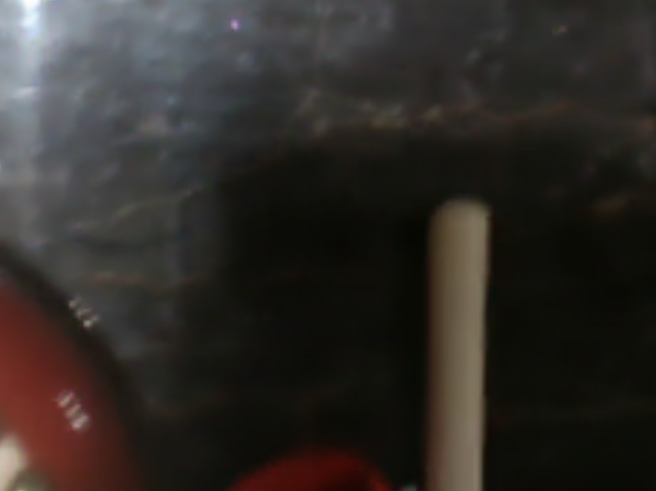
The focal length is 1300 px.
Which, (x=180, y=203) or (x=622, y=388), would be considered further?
(x=622, y=388)

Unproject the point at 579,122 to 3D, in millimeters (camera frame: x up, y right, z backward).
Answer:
(32, 65, -346)

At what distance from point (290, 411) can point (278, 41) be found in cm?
9.7

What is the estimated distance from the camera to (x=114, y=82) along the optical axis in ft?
1.075

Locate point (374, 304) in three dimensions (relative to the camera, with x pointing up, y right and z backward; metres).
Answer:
(-0.016, 0.012, -0.346)

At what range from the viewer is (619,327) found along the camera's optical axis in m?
0.356

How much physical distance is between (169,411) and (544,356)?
3.96 inches

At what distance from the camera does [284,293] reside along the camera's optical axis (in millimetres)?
342

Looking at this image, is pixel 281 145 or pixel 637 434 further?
pixel 637 434

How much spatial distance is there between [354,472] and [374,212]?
2.63 inches

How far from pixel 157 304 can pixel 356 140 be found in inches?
2.64

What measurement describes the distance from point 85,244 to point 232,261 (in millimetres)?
38

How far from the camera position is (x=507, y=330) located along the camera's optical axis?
1.154ft

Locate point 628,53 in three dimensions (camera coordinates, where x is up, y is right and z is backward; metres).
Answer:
(0.049, 0.077, -0.345)

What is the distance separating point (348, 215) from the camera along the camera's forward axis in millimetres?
341

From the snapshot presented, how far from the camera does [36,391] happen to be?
252mm

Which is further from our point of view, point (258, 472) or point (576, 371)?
point (576, 371)

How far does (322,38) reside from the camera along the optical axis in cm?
33.3

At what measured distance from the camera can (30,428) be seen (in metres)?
0.241

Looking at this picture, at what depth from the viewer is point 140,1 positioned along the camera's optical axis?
0.326 meters
